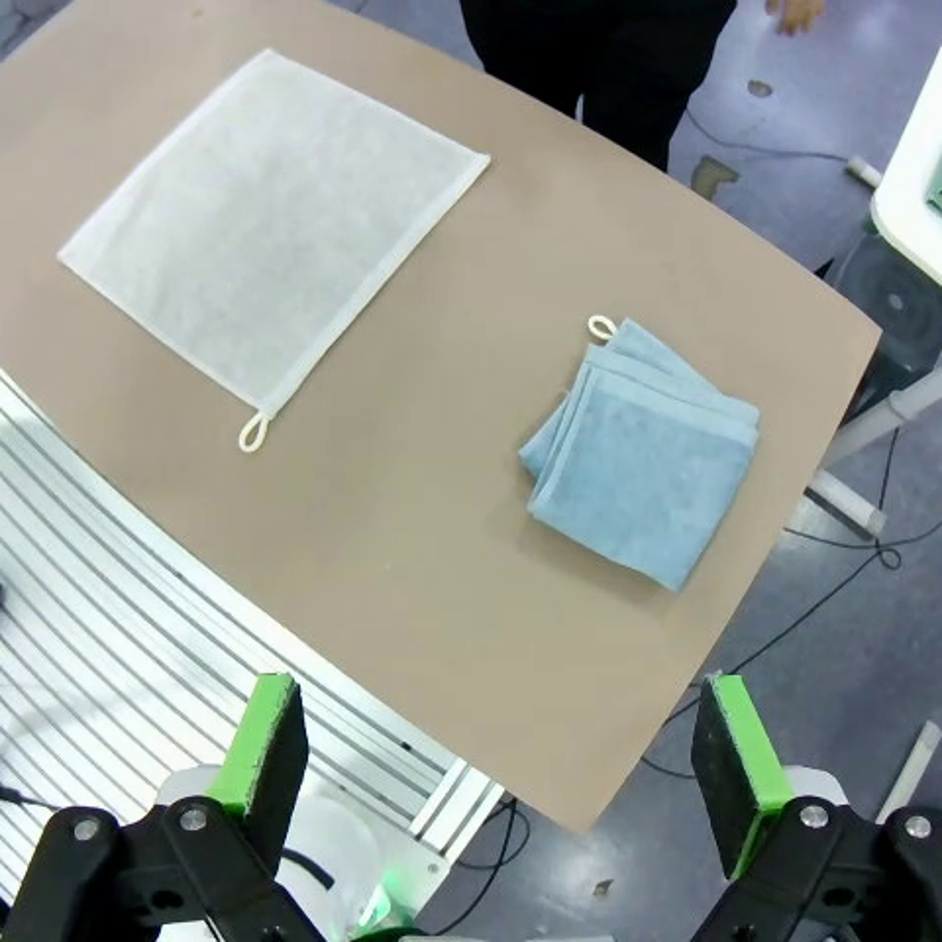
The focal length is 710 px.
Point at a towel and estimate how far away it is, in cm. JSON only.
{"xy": [640, 462], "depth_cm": 61.0}
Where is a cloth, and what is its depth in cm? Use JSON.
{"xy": [260, 226], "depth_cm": 66.2}
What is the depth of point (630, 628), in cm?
59.7
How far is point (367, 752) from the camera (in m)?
0.688
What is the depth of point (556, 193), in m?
0.692
